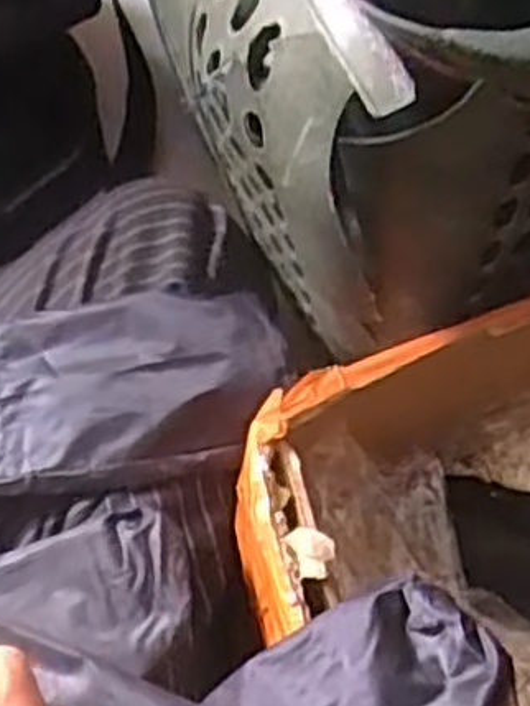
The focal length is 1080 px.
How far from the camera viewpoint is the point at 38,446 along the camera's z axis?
0.46 meters

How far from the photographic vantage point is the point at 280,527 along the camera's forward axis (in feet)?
1.31

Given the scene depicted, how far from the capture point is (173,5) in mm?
413

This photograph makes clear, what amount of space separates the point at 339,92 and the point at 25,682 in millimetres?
194

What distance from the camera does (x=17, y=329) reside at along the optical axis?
0.48m

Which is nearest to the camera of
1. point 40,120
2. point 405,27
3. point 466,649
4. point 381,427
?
point 405,27

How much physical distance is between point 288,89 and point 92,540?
0.20 m

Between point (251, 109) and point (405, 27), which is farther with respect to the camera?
point (251, 109)

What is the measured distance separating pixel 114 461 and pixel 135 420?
2.0cm

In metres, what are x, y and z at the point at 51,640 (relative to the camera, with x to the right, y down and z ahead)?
(-0.086, 0.117, 0.433)

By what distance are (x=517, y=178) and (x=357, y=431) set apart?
13.2 centimetres

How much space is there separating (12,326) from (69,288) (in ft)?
0.12

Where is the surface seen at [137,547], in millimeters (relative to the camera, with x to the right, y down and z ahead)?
(-52, 80, 437)

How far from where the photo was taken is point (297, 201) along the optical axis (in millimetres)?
392

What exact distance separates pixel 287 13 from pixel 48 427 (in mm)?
205

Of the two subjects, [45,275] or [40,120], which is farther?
[40,120]

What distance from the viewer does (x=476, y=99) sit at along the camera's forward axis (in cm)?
35.6

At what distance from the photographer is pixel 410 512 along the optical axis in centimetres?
48.5

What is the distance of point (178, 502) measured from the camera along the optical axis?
0.47 meters

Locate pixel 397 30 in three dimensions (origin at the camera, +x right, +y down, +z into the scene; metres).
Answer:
(0.038, -0.092, 0.312)

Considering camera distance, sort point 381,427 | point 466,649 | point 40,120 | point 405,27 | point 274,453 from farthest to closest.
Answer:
point 40,120 > point 381,427 > point 274,453 > point 466,649 > point 405,27

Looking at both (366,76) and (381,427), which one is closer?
(366,76)

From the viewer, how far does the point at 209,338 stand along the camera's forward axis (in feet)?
1.57
